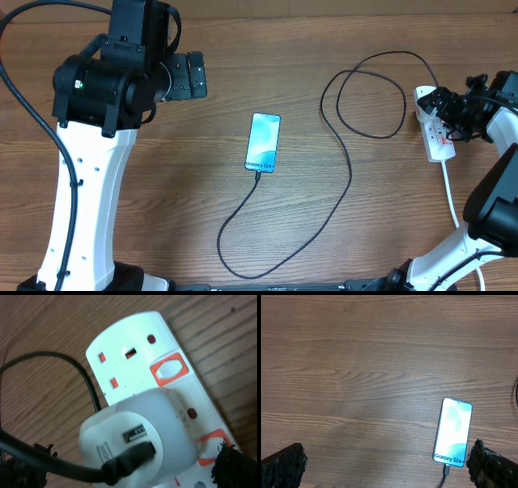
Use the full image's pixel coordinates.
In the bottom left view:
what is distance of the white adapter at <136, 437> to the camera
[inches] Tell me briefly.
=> Around 3.4 inches.
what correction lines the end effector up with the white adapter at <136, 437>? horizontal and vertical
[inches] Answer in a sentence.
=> That's 0.0 inches to the right and 0.6 inches up.
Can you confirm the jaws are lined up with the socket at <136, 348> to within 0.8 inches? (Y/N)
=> N
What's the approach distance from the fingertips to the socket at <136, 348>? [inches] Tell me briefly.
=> Around 2.0 inches forward.
